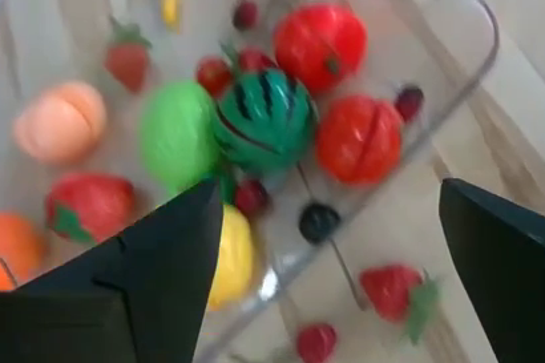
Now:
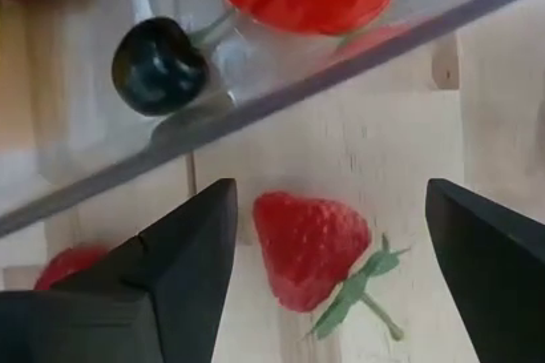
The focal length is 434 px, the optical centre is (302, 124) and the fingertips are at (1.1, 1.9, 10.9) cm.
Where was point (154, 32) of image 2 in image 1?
[314, 208]
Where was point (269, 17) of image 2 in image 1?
[358, 181]
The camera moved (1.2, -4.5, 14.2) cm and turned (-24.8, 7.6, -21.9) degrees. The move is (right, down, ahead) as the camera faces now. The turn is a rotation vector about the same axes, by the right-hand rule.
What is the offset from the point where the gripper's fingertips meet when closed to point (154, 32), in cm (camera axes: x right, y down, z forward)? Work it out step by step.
Same point in image 1: (314, 208)
Lens distortion: small
With the camera's turn undone = (314, 208) rotated by (24.8, -7.6, 21.9) degrees = (260, 8)
Parallax in x = 260 − 154 = 106 px
Pixels from centre = 260 − 302 = -42 px
Depth = (focal length × move right − pixels from centre × move ahead) / parallax = (434 × 1.2 − (-42) × 14.2) / 106 = (520.8 − (-596.4)) / 106 = 1117.2 / 106 = 10.5 cm
Right of the camera = (x − centre x) × depth / focal length = (154 − 302) × 10.5 / 434 = -3.6 cm
Down from the camera = (y − centre y) × depth / focal length = (32 − 124) × 10.5 / 434 = -2.2 cm
Offset = (right, down, depth) − fingertips = (-3.6, -2.2, 10.5) − (1.1, 1.9, 10.9) = (-4.7, -4.1, -0.4) cm
If I closed now, would that point be between the fingertips? no
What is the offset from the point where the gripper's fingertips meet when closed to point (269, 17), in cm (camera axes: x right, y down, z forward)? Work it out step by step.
Same point in image 1: (358, 181)
Lens distortion: small
With the camera's turn undone = (358, 181) rotated by (24.8, -7.6, 21.9) degrees = (312, 0)
Parallax in x = 312 − 269 = 43 px
Pixels from centre = 312 − 302 = 10 px
Depth = (focal length × move right − pixels from centre × move ahead) / parallax = (434 × 1.2 − 10 × 14.2) / 43 = (520.8 − 142) / 43 = 378.8 / 43 = 8.8 cm
Right of the camera = (x − centre x) × depth / focal length = (269 − 302) × 8.8 / 434 = -0.7 cm
Down from the camera = (y − centre y) × depth / focal length = (17 − 124) × 8.8 / 434 = -2.2 cm
Offset = (right, down, depth) − fingertips = (-0.7, -2.2, 8.8) − (1.1, 1.9, 10.9) = (-1.8, -4.1, -2.1) cm
If I closed now, would that point be between the fingertips? no
